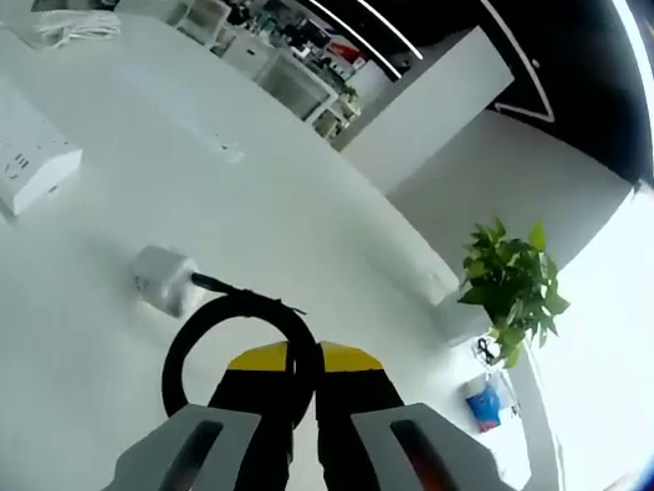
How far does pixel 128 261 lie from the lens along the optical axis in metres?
0.171

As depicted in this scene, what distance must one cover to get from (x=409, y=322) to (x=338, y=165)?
54.7 centimetres

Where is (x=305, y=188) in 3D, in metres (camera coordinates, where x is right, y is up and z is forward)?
(-0.043, 0.115, 0.519)

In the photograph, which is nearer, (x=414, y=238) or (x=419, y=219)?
(x=414, y=238)

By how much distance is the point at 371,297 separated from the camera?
0.444 metres

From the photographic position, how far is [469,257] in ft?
2.092

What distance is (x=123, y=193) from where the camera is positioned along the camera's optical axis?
0.645ft

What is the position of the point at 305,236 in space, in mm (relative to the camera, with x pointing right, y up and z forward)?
(-33, 13, 404)

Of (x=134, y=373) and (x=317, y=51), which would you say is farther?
(x=317, y=51)

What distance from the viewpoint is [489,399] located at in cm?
45.9

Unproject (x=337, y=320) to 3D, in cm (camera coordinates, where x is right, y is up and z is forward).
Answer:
(1.5, -9.8, 33.7)

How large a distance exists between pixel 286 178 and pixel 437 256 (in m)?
0.938

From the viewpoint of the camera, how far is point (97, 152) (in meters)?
0.187

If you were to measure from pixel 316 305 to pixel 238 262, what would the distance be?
0.375 ft

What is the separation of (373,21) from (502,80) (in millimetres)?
3621

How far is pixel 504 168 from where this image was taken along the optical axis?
96.71 inches

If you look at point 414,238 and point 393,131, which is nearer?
point 414,238

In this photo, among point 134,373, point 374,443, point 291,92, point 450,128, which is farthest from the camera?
point 450,128

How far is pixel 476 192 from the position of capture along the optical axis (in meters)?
2.665

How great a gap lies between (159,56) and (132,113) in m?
0.328

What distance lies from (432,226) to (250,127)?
286.5cm

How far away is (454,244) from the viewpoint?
2.569m

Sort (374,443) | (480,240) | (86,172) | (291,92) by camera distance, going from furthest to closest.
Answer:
(291,92) → (480,240) → (86,172) → (374,443)
